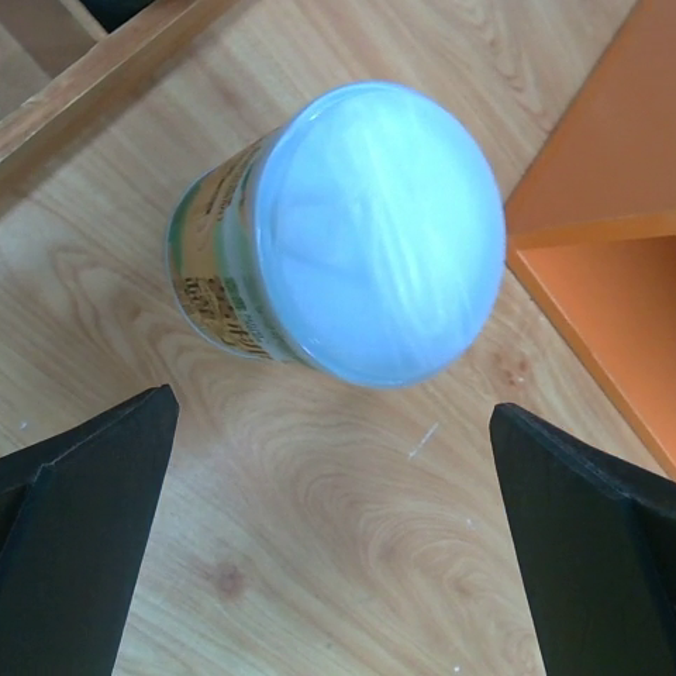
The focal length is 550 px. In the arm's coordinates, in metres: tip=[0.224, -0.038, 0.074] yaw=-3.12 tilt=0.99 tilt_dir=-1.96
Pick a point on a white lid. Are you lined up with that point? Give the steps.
White lid: pixel (379, 207)
Where the gripper would land if it went straight down: (238, 389)
Gap right in the picture ≈ -0.002 m
Gap up in the picture ≈ 0.050 m
Picture right, in the arm's axes = (cos(yaw), sin(yaw)) = (cos(-3.12), sin(-3.12)) = (-1.000, -0.022)
Picture up, in the arm's axes = (-sin(yaw), cos(yaw)) = (0.022, -1.000)
Move = gap right × picture right + gap up × picture up = -0.002 × (-1.000, -0.022) + 0.050 × (0.022, -1.000) = (0.003, -0.050) m
New position = tip + move = (0.224, -0.038) + (0.003, -0.050) = (0.227, -0.088) m
Length of the move = √(0.003² + (-0.050)²) = 0.050 m
Lined up (within 0.02 m)? 0.050 ≥ 0.02, so no
